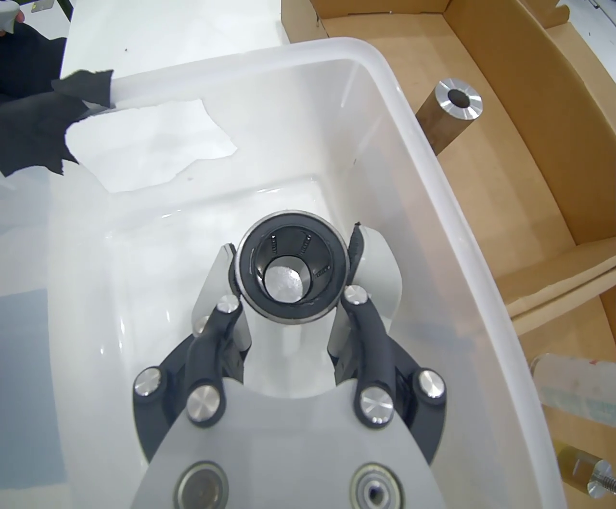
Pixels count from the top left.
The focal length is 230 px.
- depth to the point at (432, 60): 0.23m.
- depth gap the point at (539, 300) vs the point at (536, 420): 0.04m.
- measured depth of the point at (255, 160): 0.15m.
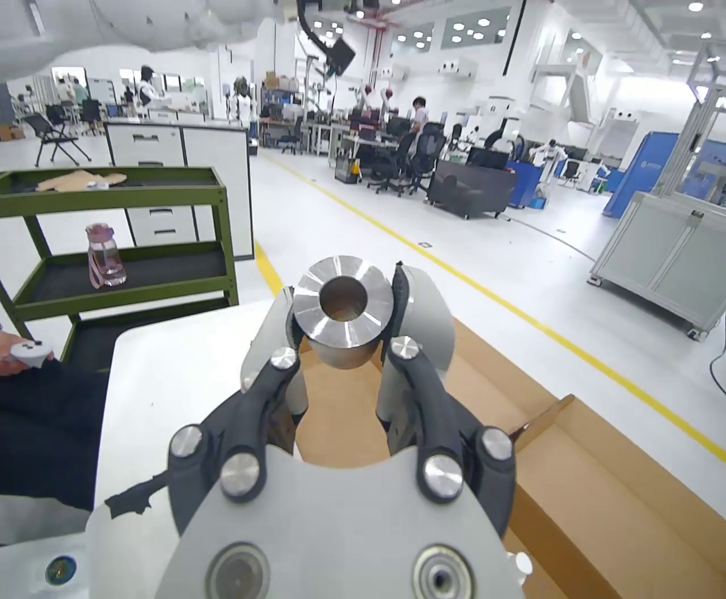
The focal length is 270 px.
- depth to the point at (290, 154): 5.78m.
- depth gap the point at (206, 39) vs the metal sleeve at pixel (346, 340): 0.26m.
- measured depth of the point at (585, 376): 1.32m.
